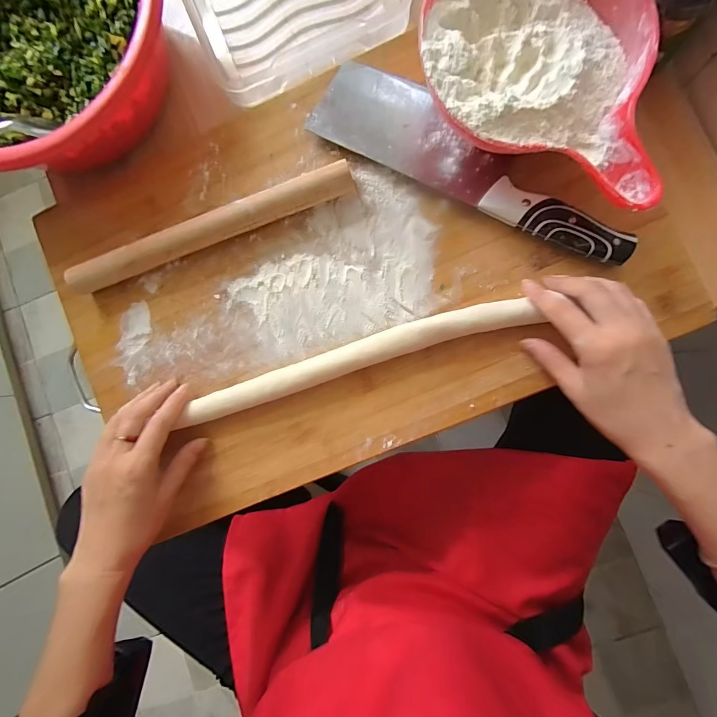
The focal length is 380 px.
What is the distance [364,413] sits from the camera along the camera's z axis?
0.336 metres

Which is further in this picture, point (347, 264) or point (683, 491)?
point (347, 264)

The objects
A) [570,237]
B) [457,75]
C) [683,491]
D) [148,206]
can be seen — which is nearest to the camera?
[683,491]

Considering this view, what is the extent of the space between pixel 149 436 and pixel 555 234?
0.372m

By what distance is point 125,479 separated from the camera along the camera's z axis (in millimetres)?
293

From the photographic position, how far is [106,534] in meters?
0.288

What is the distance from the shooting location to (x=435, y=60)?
27.3 centimetres

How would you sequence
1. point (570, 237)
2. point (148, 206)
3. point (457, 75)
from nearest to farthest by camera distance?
point (457, 75) < point (570, 237) < point (148, 206)

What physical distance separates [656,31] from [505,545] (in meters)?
0.459

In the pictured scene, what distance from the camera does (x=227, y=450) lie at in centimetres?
35.3

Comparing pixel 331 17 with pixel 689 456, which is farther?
pixel 331 17

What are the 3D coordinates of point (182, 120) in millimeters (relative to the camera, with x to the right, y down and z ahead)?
(-179, -242, 383)

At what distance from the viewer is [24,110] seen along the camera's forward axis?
0.356 metres

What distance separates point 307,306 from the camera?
0.343m

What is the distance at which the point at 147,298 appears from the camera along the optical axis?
0.361 metres

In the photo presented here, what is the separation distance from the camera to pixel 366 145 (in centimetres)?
33.6

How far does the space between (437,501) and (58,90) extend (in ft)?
1.964

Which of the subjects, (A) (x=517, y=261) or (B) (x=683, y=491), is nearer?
(B) (x=683, y=491)

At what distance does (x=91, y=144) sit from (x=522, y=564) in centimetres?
58.2

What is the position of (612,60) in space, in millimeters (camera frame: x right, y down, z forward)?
(194, -227, 287)

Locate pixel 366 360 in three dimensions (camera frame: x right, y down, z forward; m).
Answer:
(0.007, 0.002, 0.320)

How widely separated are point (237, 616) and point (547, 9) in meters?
0.673

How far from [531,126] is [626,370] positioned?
18.6cm
